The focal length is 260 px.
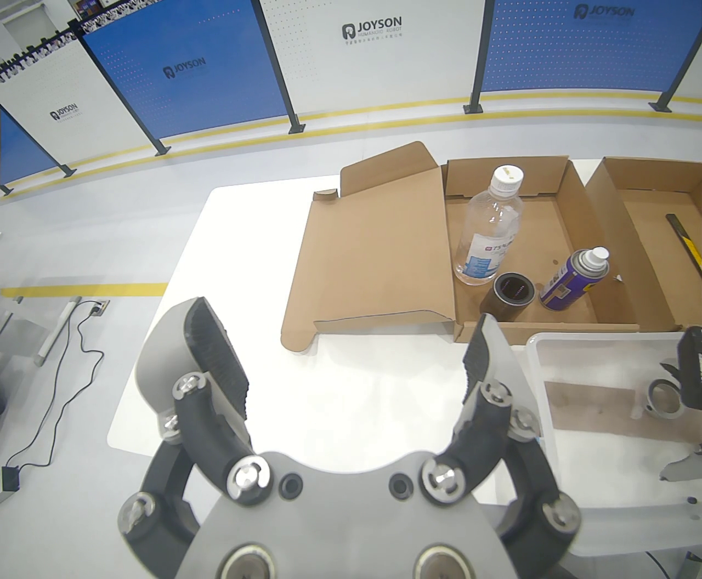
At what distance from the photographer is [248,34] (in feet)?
5.74

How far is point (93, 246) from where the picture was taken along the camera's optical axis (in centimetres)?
198.6

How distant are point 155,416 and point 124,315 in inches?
61.98

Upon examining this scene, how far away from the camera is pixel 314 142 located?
84.33 inches

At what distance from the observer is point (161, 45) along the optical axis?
1809mm

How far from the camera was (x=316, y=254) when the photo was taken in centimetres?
49.4

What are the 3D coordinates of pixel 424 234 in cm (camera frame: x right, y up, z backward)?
(12.4, 10.6, -41.3)

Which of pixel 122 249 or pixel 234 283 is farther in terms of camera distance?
pixel 122 249

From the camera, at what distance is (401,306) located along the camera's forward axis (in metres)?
0.37

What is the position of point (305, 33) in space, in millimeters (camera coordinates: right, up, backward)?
(-286, 1877, -1727)

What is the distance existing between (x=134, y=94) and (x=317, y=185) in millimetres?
2842

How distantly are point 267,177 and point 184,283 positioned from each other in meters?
1.77

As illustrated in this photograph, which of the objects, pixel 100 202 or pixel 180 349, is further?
pixel 100 202

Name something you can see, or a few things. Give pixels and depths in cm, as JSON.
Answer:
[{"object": "white cap", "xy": [507, 181], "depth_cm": 27.0}]

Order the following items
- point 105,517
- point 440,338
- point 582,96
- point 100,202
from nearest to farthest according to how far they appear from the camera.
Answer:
1. point 440,338
2. point 105,517
3. point 582,96
4. point 100,202

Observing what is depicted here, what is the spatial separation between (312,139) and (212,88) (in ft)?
3.12

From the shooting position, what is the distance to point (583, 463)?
0.29 meters

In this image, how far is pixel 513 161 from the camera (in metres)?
0.44
